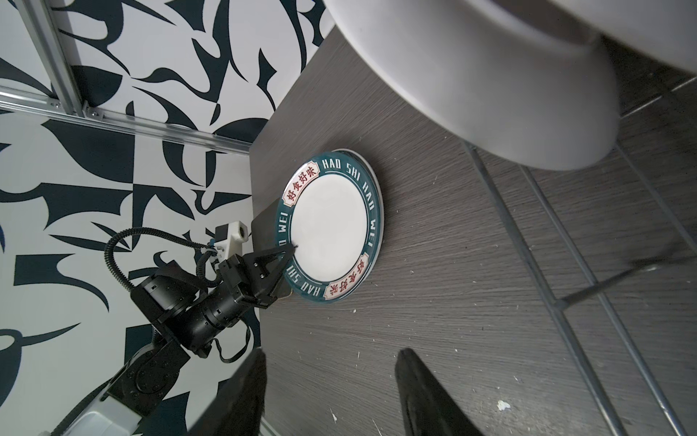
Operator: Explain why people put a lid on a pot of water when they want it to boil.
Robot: A lid traps heat and steam, so the water boils sooner.
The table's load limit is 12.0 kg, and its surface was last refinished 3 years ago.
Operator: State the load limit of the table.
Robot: The load limit of the table is 12.0 kg.
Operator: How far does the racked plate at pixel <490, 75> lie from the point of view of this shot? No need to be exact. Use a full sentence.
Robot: In camera coordinates, the racked plate at pixel <490, 75> has a depth of 99mm.
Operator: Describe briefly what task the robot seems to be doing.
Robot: putting dishes in a rack
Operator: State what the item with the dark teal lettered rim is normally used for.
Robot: It is normally used for serving food.
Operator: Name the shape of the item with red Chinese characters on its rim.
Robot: round, like a disc
